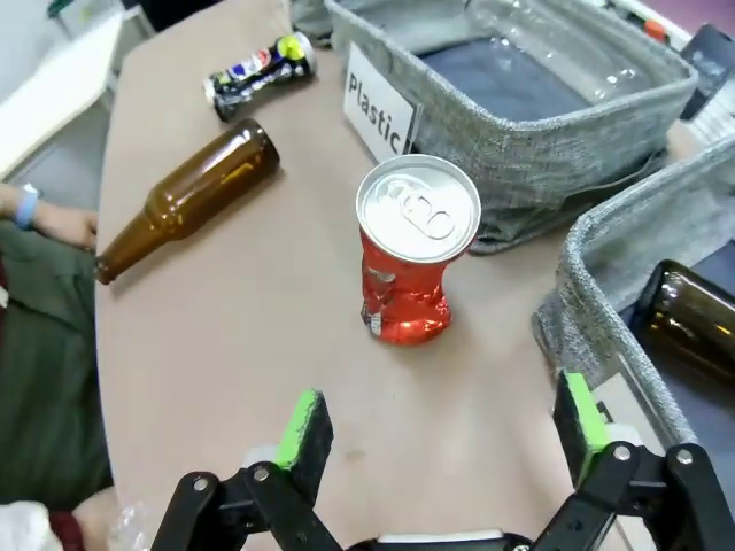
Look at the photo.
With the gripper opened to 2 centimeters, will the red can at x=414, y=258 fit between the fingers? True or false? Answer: false
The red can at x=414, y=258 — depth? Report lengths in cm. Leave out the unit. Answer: 16.0
